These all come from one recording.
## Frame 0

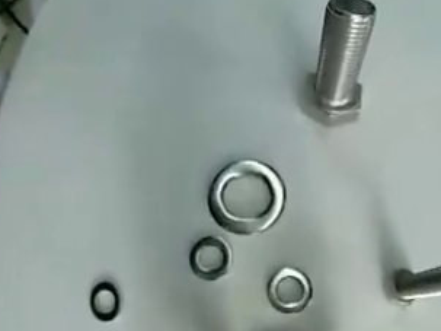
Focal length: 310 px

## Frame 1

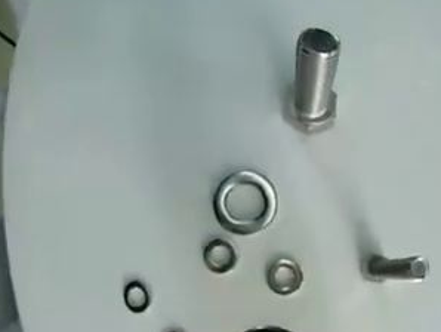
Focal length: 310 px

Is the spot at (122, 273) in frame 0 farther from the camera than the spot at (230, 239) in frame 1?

nope

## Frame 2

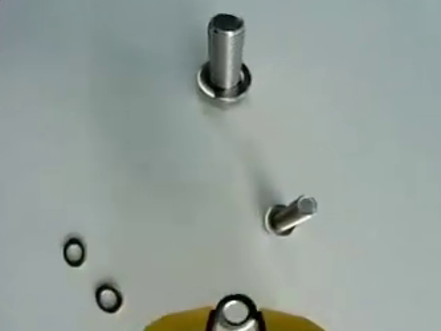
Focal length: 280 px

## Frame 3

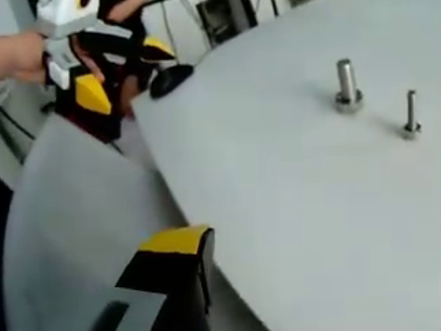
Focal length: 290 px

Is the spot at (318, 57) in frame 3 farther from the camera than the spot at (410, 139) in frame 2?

yep

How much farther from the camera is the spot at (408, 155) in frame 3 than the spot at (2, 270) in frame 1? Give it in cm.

4.3

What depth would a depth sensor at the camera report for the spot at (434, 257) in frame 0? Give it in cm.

11.1

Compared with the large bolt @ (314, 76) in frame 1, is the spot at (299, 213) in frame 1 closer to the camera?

nope

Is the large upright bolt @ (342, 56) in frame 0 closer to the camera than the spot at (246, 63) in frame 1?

yep

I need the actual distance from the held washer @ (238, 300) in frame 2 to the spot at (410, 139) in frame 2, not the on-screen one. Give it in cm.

17.4

